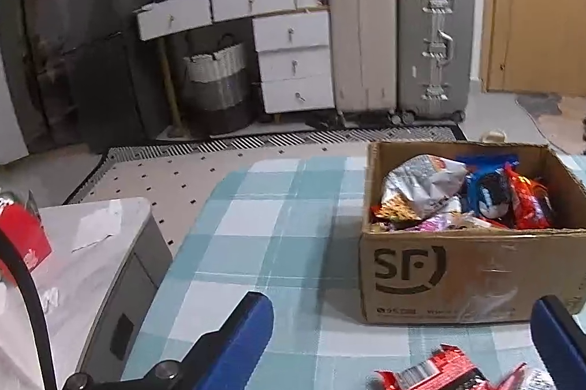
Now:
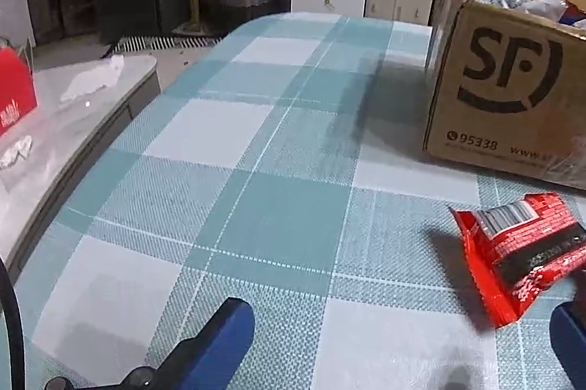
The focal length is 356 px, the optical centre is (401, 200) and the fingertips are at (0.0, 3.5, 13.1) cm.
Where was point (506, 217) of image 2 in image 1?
[414, 376]
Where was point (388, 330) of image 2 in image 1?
out of view
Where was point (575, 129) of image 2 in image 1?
[472, 292]
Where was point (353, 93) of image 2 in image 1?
[313, 262]
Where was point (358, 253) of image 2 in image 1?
out of view
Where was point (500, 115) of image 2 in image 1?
[411, 295]
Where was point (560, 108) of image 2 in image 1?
[456, 283]
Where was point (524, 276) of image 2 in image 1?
out of view
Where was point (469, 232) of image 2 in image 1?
[392, 387]
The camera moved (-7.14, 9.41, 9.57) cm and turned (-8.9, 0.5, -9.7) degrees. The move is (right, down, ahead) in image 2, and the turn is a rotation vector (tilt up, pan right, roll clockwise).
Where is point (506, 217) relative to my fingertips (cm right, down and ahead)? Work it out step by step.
Same point in image 1: (414, 376)
Lens distortion: large, but it has little effect on this depth
With the camera's turn undone = (414, 376) rotated by (8.9, -0.5, 9.7) degrees = (387, 311)
Shift in x = 387 − 506 = -119 px
Pixels from centre = 387 − 401 = -14 px
Depth = (focal length × move right − pixels from centre × move ahead) / shift = (356 × (-7.14) − (-14) × 9.57) / (-119) = (-2541.84 − (-133.98)) / (-119) = -2407.86 / (-119) = 20.2 cm
Right of the camera ≈ 6.2 cm
Down from the camera ≈ 1.0 cm
From the fingertips = (right, down, depth) − fingertips = (6.2, 1.0, 20.2) − (0.0, 3.5, 13.1) = (6.2, -2.5, 7.1) cm
Would the fingertips close on that exact spot? no
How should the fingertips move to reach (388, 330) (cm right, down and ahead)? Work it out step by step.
Same point in image 1: out of view, so can't triangulate
Estimated depth ≈ 17.0 cm
Right of the camera ≈ -0.6 cm
Down from the camera ≈ 6.6 cm
From the fingertips = (right, down, depth) − fingertips = (-0.6, 6.6, 17.0) − (0.0, 3.5, 13.1) = (-0.6, 3.1, 3.9) cm
Would the fingertips close on that exact spot? no
